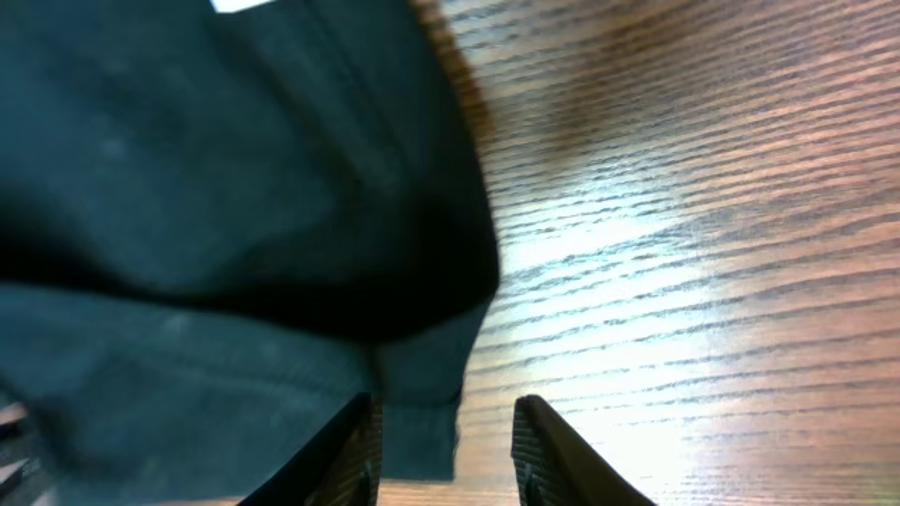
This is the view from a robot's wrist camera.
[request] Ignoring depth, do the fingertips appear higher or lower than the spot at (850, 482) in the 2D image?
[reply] Higher.
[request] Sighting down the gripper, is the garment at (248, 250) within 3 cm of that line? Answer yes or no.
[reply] No.
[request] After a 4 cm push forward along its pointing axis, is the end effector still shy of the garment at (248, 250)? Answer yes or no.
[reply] Yes.
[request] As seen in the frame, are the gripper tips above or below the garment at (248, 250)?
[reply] Below.
